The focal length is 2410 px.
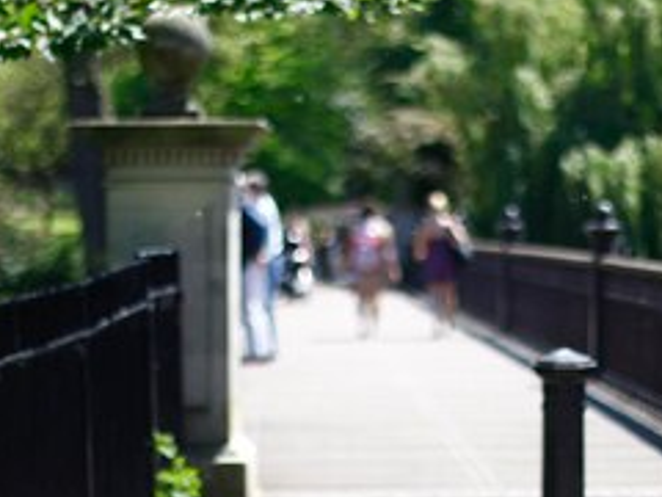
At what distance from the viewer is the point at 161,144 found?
44.7ft

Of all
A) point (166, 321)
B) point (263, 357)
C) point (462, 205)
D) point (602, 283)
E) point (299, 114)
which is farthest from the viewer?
point (299, 114)

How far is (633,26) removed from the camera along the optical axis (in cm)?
3557

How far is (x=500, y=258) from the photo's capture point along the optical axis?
1223 inches

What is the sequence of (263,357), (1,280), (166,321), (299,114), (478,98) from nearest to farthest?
1. (166,321)
2. (263,357)
3. (1,280)
4. (478,98)
5. (299,114)

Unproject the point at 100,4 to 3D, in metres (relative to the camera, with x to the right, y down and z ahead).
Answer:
(-0.89, -0.95, 9.38)

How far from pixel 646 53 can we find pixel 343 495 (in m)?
22.2

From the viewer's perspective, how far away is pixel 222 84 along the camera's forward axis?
163 ft

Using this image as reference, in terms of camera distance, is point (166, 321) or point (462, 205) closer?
point (166, 321)

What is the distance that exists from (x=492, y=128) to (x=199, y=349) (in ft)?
90.8

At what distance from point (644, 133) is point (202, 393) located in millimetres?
22650

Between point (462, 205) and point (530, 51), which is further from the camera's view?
point (462, 205)

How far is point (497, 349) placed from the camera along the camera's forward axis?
27309mm

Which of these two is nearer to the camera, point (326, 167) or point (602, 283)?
point (602, 283)

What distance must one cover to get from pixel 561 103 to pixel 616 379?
17.9 m

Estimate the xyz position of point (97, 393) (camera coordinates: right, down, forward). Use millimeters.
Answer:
(-935, 581, 9701)

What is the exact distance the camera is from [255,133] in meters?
13.7

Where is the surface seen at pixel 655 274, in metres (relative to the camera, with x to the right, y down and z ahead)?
(2.48, 0.20, 18.37)

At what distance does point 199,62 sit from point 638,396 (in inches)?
253

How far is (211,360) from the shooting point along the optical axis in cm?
1373

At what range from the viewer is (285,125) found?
6760 centimetres

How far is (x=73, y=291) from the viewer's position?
9036mm

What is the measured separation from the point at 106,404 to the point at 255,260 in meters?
11.3
